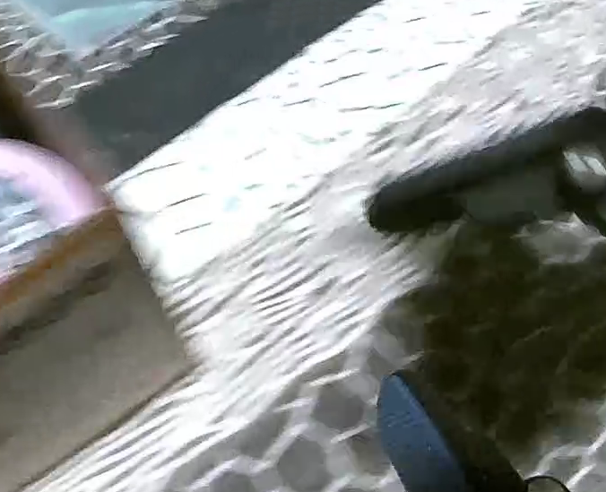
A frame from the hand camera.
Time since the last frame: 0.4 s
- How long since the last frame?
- 0.4 s
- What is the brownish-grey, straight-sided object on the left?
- A box
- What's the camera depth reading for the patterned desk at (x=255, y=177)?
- 0.337 m from the camera.
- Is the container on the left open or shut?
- Open
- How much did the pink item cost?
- The photo doesn't show its price, so I can't tell.
